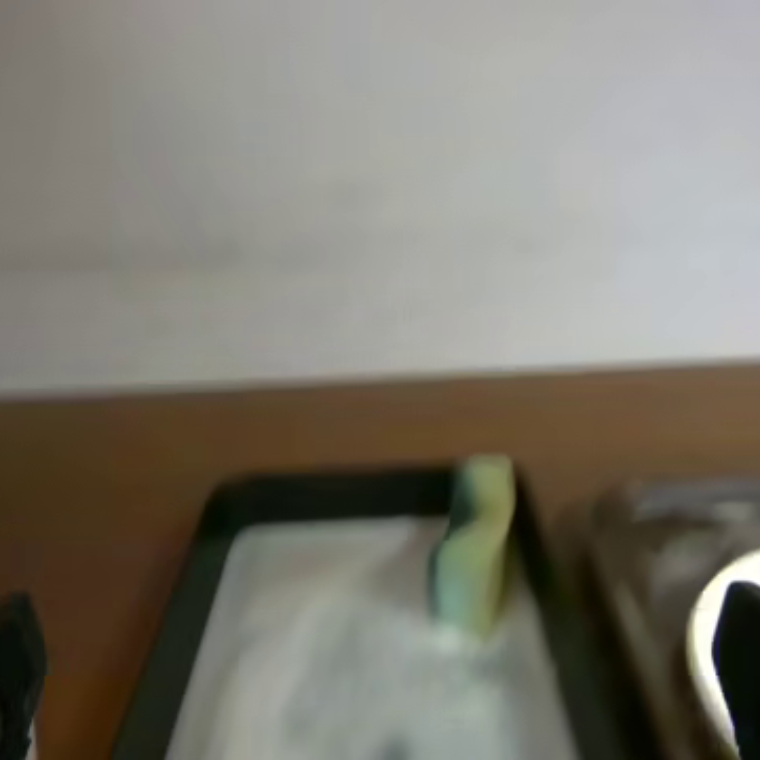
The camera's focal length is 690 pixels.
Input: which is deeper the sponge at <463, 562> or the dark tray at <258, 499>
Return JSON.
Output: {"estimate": "dark tray"}
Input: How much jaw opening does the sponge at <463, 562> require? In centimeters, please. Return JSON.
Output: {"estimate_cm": 3.3}
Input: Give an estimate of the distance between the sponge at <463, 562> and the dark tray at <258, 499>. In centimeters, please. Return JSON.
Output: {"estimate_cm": 15.4}
